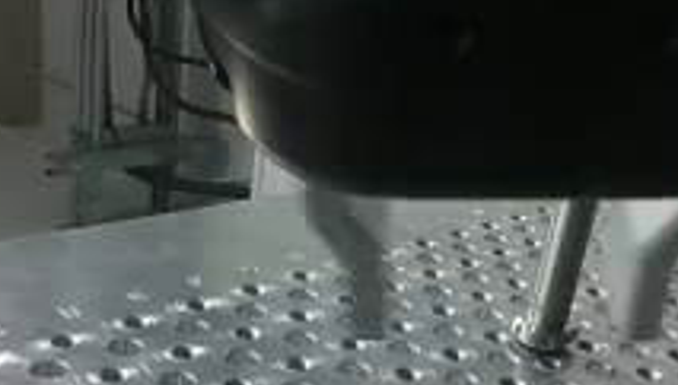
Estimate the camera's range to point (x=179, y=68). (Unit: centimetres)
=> That's 209 cm.
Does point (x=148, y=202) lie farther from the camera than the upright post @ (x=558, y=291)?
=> yes
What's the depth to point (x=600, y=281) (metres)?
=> About 0.33 m.
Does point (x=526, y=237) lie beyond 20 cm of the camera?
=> yes
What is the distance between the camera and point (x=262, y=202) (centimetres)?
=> Approximately 36 cm.
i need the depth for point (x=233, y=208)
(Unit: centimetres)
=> The depth is 35 cm.
